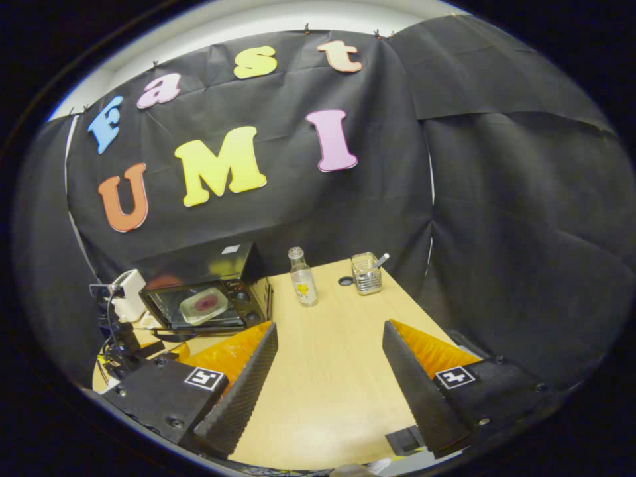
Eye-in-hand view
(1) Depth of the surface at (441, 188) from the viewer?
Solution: 82.1 centimetres
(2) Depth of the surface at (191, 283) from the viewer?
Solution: 42.6 centimetres
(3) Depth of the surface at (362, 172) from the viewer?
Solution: 81.9 centimetres
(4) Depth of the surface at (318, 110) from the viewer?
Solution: 71.5 centimetres
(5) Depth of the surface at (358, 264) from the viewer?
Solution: 59.6 centimetres
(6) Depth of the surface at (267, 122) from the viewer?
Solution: 70.7 centimetres
